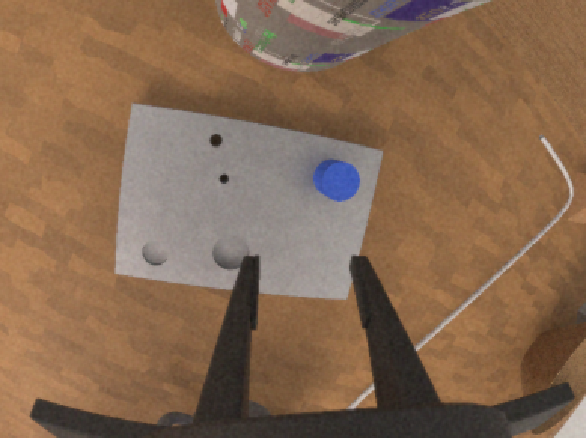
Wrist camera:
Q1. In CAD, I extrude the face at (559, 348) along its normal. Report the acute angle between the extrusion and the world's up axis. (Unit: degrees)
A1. 58

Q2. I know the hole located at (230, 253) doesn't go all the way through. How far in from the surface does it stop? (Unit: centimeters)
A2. 0.5

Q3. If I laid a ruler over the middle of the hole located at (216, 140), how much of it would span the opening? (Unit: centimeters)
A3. 0.7

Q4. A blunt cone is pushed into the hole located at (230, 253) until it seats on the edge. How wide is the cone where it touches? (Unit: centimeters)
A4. 2.1

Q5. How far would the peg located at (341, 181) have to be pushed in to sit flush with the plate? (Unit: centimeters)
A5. 1.7

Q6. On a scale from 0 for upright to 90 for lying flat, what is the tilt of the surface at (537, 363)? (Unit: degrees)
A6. 35

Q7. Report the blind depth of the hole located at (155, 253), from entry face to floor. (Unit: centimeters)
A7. 0.3

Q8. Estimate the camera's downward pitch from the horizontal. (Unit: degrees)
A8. 70

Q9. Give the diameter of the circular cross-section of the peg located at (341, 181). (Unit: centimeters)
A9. 2.2

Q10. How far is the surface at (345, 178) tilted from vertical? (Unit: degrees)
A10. 90

